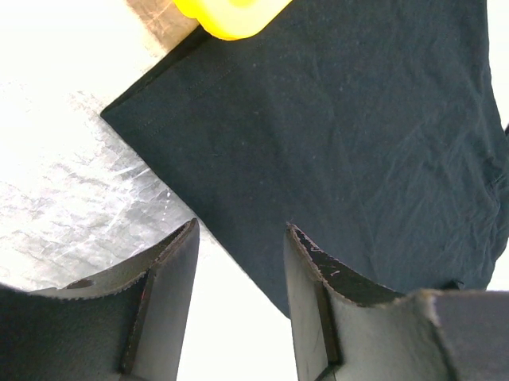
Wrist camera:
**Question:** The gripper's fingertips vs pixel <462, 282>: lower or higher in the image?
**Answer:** higher

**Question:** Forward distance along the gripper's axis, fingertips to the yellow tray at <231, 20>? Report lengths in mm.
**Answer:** 57

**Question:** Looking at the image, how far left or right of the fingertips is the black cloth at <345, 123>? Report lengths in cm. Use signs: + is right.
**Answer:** +8.3

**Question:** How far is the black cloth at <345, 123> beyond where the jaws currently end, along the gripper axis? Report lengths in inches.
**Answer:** 5.3

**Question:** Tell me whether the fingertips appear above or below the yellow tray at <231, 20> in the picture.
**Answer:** below

